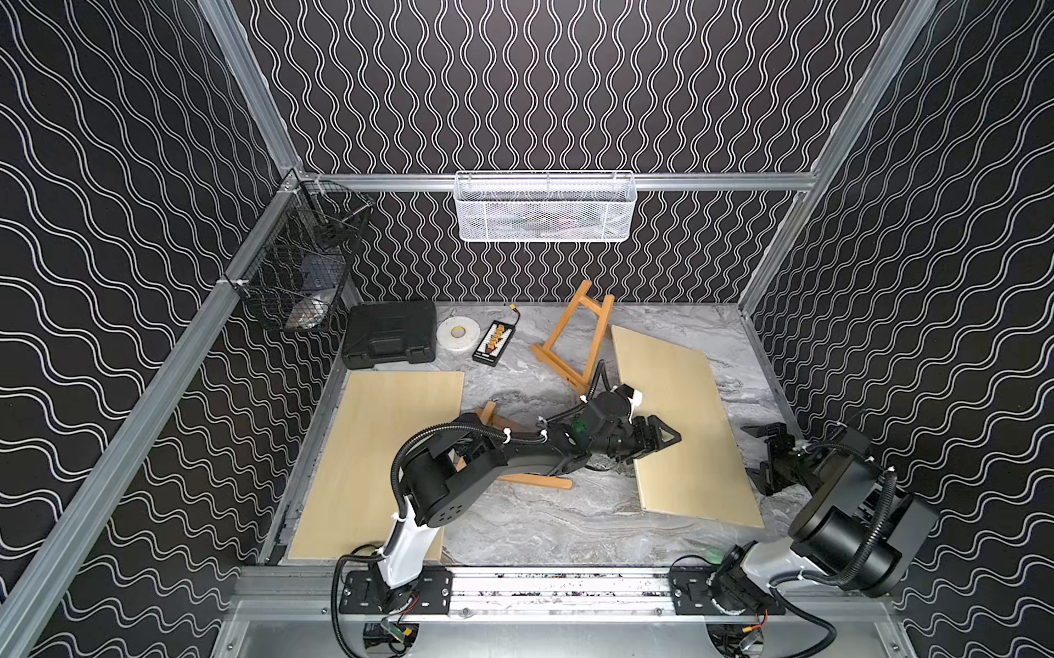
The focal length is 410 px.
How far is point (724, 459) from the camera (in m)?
0.951
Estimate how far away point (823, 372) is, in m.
0.927
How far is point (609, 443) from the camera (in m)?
0.750
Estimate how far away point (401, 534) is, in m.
0.572
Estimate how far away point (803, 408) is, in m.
1.013
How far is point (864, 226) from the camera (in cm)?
82.9
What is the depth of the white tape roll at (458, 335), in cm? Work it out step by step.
Endpoints: (436, 335), (481, 335)
True size ~ 12.5 cm
Size in pixels = 481 - 436 = 45 px
Depth = focal length * true size / size in pixels = 410 * 12.5 / 45 = 113.9 cm
